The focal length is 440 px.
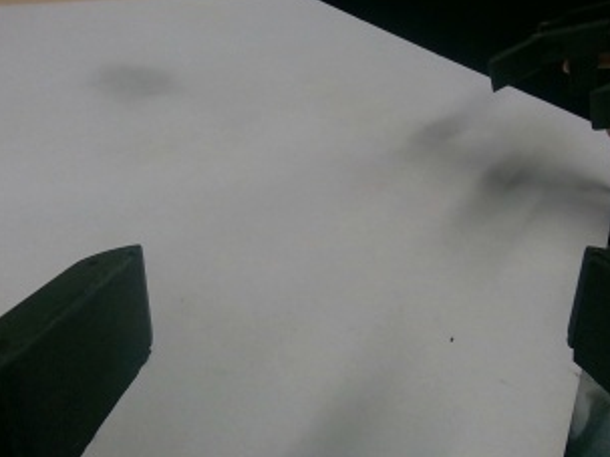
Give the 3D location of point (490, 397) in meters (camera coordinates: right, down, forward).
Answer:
(0.084, 0.076, 0.193)

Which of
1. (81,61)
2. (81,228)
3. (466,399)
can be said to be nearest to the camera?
(466,399)

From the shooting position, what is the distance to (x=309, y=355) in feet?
0.622

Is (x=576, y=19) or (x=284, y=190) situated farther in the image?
(x=576, y=19)

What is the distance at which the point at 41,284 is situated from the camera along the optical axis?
0.187m

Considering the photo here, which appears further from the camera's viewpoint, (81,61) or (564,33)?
(81,61)

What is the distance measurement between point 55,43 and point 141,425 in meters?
0.319

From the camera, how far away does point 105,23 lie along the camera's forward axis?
395mm

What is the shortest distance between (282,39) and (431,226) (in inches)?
11.58

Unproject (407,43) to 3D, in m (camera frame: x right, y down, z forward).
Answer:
(0.133, -0.239, 0.561)

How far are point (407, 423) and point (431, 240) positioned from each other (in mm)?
125

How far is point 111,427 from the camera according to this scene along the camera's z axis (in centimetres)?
15.1

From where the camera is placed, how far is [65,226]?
0.213 meters

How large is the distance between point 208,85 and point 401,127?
0.166m

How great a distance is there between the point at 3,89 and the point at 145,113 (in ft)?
0.285

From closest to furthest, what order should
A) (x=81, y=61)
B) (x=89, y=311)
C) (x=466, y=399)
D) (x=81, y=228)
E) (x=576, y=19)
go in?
(x=89, y=311) < (x=466, y=399) < (x=81, y=228) < (x=576, y=19) < (x=81, y=61)

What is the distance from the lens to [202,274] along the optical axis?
0.210 metres

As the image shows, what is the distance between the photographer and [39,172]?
237mm

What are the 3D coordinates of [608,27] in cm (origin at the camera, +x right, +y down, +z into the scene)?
(19.7, -13.1, 27.6)

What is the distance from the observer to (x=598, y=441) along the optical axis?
189mm

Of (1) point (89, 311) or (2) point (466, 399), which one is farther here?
(2) point (466, 399)

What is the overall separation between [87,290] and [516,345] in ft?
0.699

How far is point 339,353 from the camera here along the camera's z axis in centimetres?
19.4
